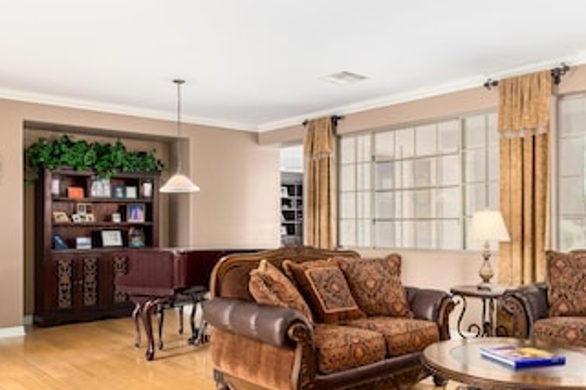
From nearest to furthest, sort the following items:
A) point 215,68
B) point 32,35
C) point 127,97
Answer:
point 32,35, point 215,68, point 127,97

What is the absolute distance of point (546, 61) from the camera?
16.0 ft

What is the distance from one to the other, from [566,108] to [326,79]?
2195mm

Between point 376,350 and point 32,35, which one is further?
point 32,35

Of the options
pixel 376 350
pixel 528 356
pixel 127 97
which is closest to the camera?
pixel 528 356

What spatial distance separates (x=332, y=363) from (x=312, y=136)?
13.8ft

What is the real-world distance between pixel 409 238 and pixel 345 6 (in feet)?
10.4

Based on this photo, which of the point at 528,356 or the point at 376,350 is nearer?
the point at 528,356

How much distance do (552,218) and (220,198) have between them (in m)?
4.21

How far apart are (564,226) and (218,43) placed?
3.37 meters

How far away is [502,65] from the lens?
5.01 meters

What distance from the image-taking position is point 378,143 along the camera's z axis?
6.58 m

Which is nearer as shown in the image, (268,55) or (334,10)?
(334,10)

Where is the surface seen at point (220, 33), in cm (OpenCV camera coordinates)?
(-54, -120, 422)

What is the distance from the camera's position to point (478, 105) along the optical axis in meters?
5.43

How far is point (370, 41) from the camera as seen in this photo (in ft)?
14.5

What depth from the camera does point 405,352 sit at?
3.60 meters

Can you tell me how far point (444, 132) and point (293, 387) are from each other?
3.71 m

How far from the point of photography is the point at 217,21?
13.0 ft

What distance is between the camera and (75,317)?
632 centimetres

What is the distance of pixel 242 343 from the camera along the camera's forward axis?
3.46m

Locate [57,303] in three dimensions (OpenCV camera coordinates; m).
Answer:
(-2.67, 1.24, 6.18)

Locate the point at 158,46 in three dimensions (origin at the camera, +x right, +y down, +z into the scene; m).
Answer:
(-1.08, -1.17, 4.48)
